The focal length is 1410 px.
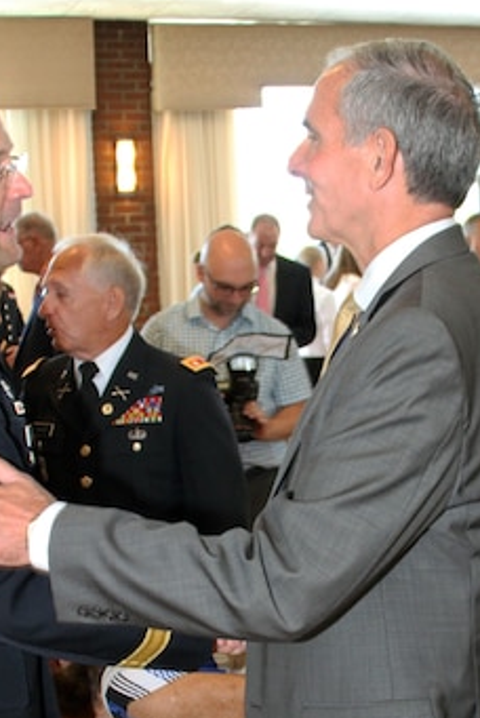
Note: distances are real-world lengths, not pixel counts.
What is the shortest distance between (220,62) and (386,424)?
10.4m

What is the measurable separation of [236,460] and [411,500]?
193 cm

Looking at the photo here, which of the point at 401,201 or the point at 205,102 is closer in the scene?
the point at 401,201

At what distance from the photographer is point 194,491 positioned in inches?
136

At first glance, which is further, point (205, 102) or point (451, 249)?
point (205, 102)

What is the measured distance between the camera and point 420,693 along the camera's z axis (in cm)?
165

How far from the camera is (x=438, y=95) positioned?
1.75 meters

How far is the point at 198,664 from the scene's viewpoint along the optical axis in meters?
2.03

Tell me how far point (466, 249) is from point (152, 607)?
61 centimetres

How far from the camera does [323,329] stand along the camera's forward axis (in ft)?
32.6

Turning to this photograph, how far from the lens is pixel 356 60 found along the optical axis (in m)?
1.77

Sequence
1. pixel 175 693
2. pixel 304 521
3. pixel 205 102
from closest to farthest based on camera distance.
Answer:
pixel 304 521
pixel 175 693
pixel 205 102

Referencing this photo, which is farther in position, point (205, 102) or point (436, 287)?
point (205, 102)

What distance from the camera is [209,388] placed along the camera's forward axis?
3524 mm

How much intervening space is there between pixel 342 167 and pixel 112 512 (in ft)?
1.69

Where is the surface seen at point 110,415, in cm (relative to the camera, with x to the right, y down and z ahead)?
(-32, 14, 346)

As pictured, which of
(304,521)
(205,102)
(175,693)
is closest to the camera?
(304,521)

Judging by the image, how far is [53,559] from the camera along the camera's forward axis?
63.1 inches

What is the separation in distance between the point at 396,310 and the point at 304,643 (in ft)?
1.37

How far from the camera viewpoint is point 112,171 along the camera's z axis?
459 inches

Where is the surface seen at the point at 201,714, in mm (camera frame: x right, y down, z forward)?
(-69, 624, 2423)

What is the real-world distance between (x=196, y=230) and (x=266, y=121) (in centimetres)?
138

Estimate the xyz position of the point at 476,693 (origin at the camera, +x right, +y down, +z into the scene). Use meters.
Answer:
(0.29, 0.41, 1.70)
